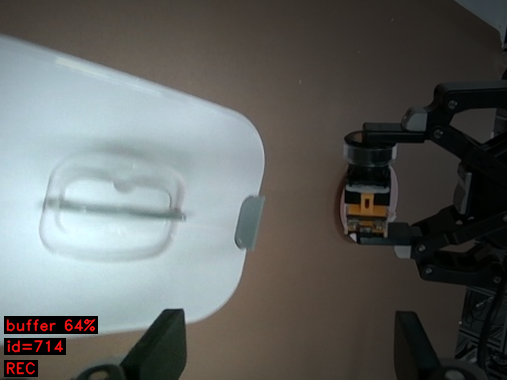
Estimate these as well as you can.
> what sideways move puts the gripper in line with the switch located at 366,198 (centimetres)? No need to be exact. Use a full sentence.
Laterally, the switch located at 366,198 lies away from the gripper tips by 4 cm to the right.
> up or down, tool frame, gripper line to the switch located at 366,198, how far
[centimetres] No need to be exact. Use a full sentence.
The up/down move of the end effector in its own frame that lines it up with the switch located at 366,198 is 4 cm up.
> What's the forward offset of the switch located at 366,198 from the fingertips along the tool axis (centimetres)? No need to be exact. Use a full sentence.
The along-axis distance from the fingertips to the switch located at 366,198 works out to 12 cm.
